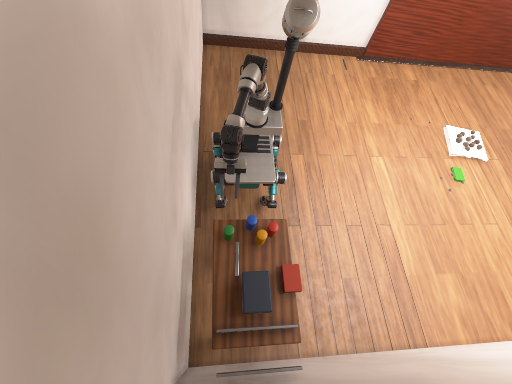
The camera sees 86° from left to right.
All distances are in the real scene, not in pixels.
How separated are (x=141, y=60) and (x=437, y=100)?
3.788 meters

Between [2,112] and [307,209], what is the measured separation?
7.566ft

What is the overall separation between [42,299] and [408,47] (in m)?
4.299

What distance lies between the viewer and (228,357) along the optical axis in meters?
1.827

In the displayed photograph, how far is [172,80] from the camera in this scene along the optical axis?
3.564 ft

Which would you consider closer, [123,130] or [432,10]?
[123,130]

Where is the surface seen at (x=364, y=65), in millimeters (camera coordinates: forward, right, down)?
(3499, 1392, -1623)

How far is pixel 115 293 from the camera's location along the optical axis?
1.596ft

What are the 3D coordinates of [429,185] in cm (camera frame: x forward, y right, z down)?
(272.7, 173.5, -6.5)

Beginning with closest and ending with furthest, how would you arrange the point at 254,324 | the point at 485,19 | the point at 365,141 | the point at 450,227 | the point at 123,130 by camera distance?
1. the point at 123,130
2. the point at 254,324
3. the point at 450,227
4. the point at 365,141
5. the point at 485,19

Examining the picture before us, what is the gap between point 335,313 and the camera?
6.711 feet

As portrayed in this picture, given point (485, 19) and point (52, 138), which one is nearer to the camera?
point (52, 138)

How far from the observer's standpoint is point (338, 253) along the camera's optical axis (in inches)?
89.35

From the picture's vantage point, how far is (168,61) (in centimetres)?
99.5

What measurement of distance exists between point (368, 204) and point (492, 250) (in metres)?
1.178

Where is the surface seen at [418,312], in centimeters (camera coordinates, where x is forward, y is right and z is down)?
(212.9, 126.8, 94.0)

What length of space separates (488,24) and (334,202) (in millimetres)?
3025

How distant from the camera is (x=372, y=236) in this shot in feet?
7.818

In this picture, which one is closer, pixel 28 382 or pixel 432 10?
pixel 28 382

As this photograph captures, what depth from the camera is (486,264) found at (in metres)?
2.400

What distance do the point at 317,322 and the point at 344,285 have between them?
0.364 meters

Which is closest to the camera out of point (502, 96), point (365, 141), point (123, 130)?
point (123, 130)

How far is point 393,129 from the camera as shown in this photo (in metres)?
3.029
